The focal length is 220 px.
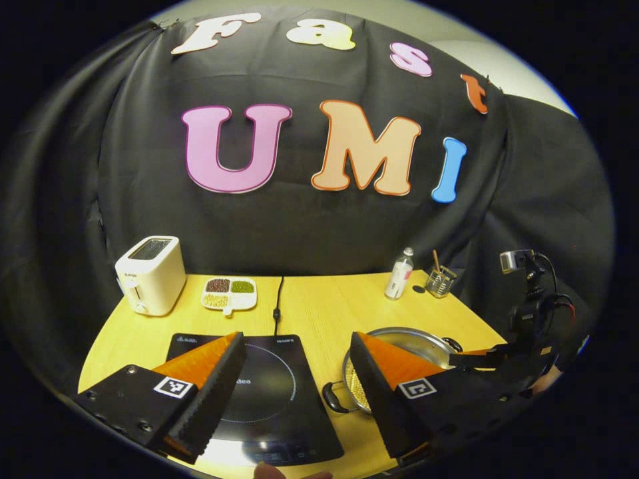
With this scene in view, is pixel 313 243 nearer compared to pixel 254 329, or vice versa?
pixel 254 329

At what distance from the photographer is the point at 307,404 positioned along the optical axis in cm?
23.3

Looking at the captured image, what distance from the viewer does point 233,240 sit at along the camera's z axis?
59.3cm

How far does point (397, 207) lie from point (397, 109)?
1.194 ft

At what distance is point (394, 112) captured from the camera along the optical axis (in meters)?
0.497

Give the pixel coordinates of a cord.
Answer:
(276, 310)

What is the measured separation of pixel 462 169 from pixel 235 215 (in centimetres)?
83.4

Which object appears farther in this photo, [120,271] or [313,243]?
[313,243]

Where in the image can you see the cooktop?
[272,392]

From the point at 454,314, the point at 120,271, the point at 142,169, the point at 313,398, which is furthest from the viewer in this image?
the point at 454,314

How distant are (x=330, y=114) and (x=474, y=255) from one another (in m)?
0.986

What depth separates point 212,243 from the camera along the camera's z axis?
22.83 inches

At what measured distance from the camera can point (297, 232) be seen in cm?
62.6

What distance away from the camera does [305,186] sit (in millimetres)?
563

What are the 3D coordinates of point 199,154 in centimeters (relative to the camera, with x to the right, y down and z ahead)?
(-31.2, -26.2, 45.6)

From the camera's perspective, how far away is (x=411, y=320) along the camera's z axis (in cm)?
53.4

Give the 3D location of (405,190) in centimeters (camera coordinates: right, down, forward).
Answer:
(27.6, -17.7, 62.7)

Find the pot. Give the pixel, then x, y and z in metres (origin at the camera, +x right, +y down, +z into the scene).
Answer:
[405, 339], at (0.190, 0.240, 0.383)

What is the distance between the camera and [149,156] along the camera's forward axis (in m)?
0.417

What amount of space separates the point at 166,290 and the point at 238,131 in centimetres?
48.9
